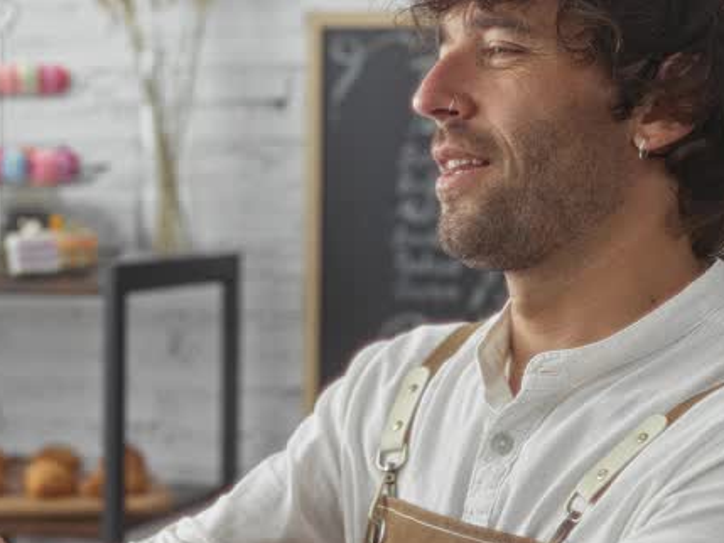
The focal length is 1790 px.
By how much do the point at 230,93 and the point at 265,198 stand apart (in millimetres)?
200

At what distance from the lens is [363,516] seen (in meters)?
1.73

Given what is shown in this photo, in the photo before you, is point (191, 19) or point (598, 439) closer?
point (598, 439)

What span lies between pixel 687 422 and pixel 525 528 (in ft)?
0.64

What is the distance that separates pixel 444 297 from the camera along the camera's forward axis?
3110 mm

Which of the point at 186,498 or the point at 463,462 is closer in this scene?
the point at 463,462

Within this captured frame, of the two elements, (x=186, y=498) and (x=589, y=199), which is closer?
(x=589, y=199)

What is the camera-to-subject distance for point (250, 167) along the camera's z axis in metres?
3.24

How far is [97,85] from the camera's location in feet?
10.9

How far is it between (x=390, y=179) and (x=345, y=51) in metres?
0.24

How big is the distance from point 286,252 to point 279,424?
0.31 metres

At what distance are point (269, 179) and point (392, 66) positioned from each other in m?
0.31

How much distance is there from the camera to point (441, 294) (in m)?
3.11

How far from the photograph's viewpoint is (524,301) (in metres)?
1.60

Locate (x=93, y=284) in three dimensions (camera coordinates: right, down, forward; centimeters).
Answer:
(-44, 2, 290)

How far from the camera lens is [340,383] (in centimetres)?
182

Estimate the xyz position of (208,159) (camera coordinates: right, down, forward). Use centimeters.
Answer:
(-28, -20, 325)

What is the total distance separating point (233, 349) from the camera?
3.10 meters

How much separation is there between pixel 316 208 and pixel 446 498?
1.60 meters

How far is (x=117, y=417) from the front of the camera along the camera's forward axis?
9.17 ft

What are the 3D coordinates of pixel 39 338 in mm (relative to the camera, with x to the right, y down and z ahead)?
(-615, 127, 3399)
